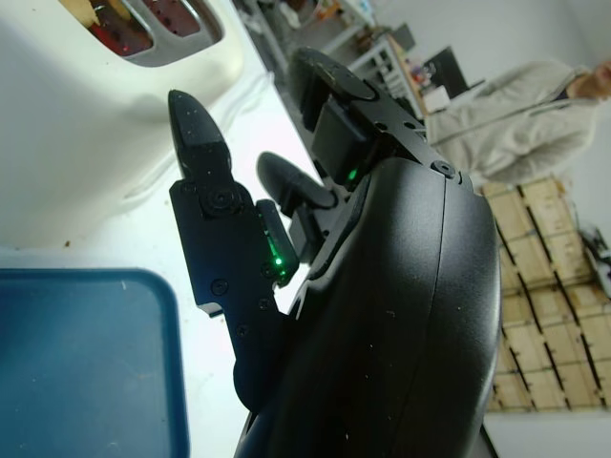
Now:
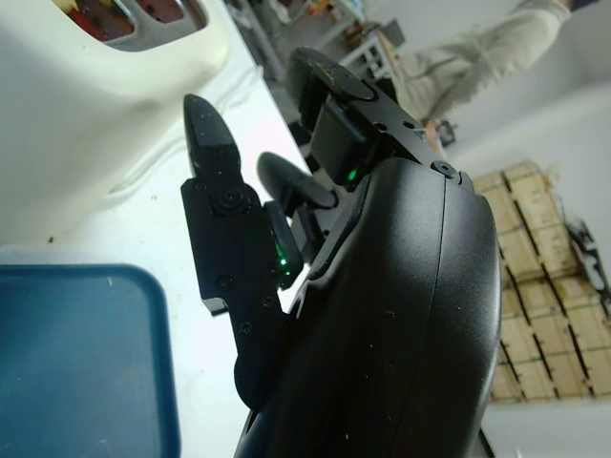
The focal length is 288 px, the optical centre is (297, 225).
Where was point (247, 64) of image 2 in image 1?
[259, 71]
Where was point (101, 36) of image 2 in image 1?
[120, 50]
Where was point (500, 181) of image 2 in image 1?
[512, 187]
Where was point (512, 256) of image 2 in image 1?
[523, 262]
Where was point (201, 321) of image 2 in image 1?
[210, 324]
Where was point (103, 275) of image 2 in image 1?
[118, 279]
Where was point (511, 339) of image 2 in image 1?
[521, 347]
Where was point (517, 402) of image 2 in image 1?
[527, 411]
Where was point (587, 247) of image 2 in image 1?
[601, 255]
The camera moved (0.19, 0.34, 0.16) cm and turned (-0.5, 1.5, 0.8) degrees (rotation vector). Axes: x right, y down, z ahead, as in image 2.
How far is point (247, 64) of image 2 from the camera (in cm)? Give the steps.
Match in image 1: (259, 71)
Lens distortion: small
Corrected for the turn = (259, 71) rotated by (0.5, -1.5, -0.8) degrees = (249, 68)
Disparity in y = 68 - 64 = 4 px, too small to triangulate
Depth ~ 52.1 cm
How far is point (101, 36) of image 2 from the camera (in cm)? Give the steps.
Match in image 1: (120, 50)
Lens distortion: small
Corrected for the turn = (120, 50) rotated by (0.5, -1.5, -0.8) degrees = (106, 46)
Disparity in y = 46 - 36 = 10 px
Pixels from centre = 46 - 225 = -179 px
Depth = (focal length * move down - pixels from centre * move ahead) / disparity = (288 * 0.34 - (-179) * 0.16) / 10 = (97.92 - (-28.64)) / 10 = 126.56 / 10 = 12.7 cm
